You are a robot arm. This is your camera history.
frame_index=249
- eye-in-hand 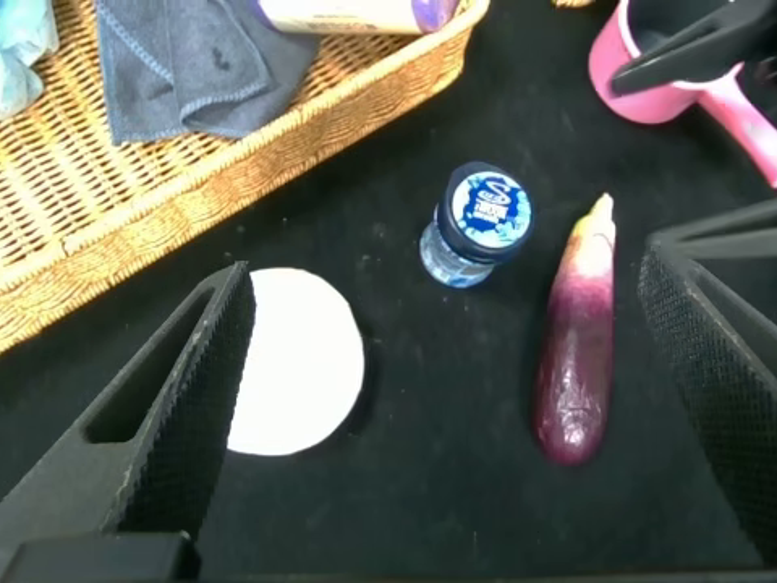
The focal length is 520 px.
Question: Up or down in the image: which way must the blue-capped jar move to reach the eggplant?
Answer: down

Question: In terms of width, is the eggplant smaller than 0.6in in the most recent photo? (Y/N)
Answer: N

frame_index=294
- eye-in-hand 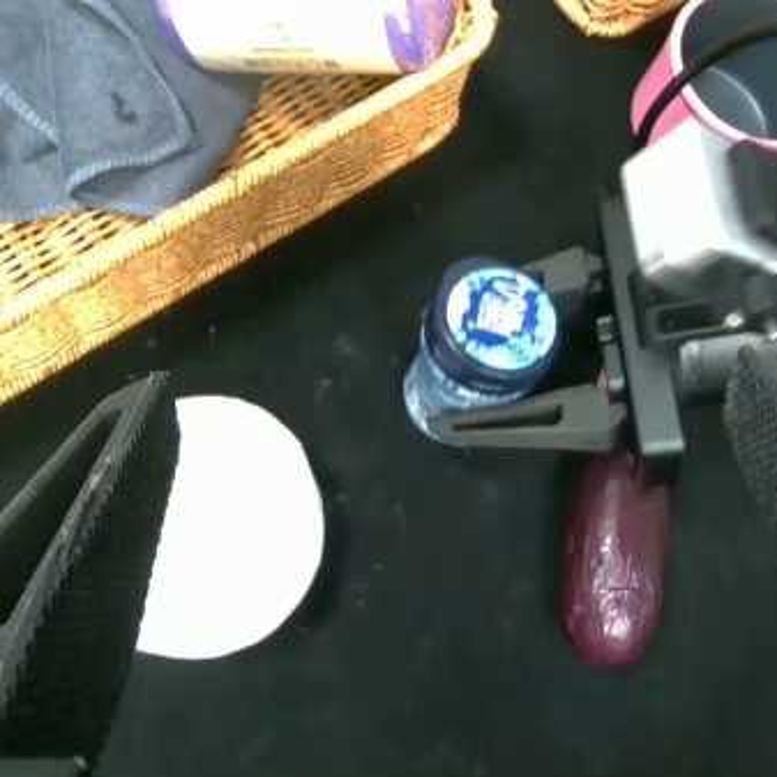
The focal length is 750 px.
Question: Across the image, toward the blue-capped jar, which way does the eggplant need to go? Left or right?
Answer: left

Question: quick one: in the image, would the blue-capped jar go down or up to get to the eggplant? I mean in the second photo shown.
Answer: down

